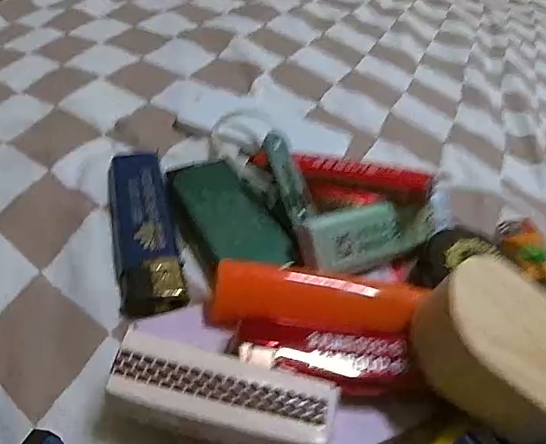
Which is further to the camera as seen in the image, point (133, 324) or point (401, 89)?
point (401, 89)

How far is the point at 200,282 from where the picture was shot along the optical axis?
158mm

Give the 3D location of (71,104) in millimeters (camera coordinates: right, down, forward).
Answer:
(-108, -68, 231)

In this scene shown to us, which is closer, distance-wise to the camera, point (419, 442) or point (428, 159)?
point (419, 442)

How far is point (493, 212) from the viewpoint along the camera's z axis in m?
0.221

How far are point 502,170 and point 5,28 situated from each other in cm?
38.5

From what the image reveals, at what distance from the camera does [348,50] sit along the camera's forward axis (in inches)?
13.40

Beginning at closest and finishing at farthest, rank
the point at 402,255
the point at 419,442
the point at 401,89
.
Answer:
the point at 419,442, the point at 402,255, the point at 401,89

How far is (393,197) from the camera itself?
17.6 centimetres

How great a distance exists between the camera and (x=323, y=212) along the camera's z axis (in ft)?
0.584

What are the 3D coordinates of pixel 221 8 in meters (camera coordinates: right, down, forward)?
(-0.041, -0.185, 0.364)

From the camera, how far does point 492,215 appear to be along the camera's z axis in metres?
0.219

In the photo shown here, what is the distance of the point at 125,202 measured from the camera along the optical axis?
6.75 inches

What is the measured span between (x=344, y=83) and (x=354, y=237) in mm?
168

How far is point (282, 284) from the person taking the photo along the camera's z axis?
0.138m

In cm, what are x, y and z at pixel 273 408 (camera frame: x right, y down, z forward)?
(0.0, 4.4, 10.3)

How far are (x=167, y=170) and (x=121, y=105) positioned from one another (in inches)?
2.80

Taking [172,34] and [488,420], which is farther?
[172,34]

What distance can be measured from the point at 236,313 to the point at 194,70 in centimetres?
18.8

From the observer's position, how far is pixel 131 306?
14.2 centimetres

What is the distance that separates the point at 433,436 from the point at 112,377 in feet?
0.325

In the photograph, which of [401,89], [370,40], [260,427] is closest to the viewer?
[260,427]

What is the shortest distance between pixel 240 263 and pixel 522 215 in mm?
167
